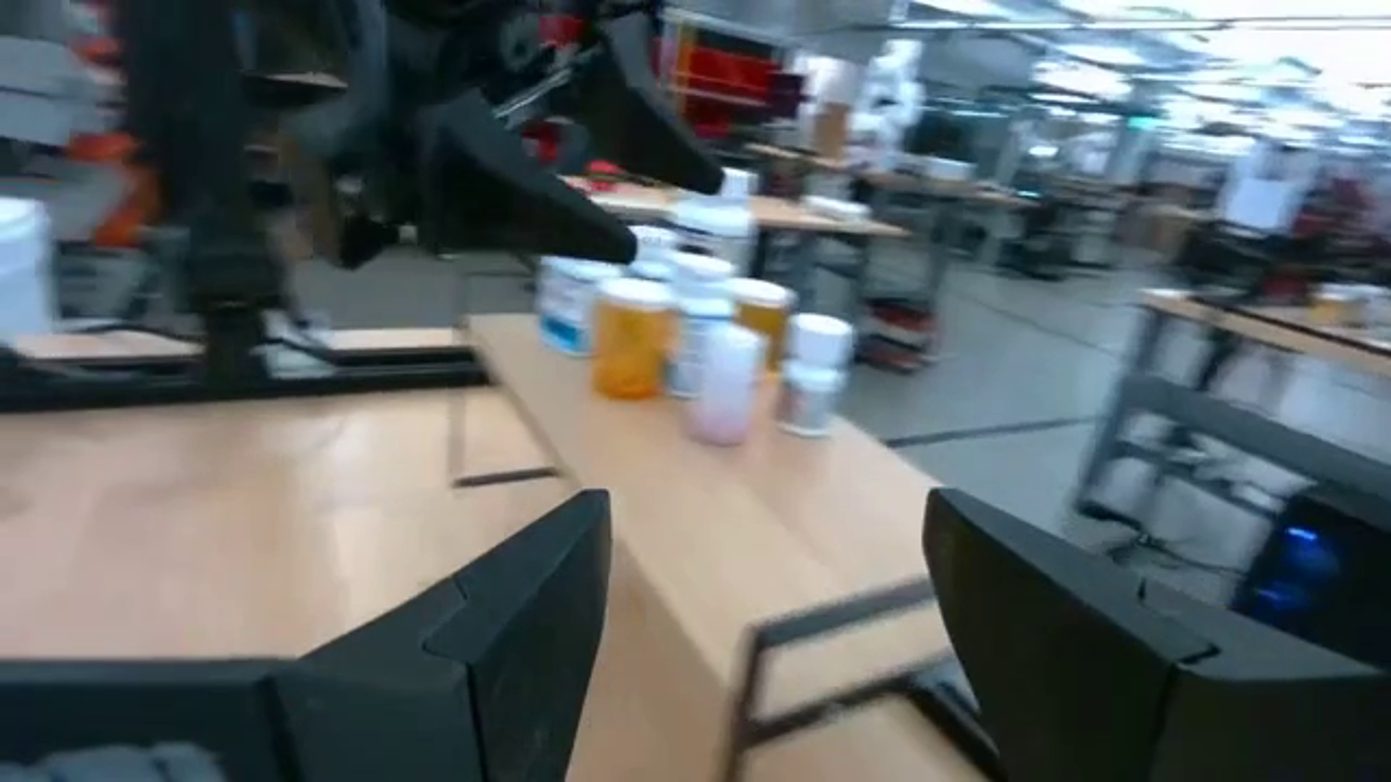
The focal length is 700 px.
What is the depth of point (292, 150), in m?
0.213
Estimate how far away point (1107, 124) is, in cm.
494.2
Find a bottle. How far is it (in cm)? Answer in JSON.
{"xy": [735, 346], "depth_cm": 38.0}
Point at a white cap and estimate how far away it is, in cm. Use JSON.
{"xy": [822, 335], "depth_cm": 40.1}
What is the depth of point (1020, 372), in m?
3.742
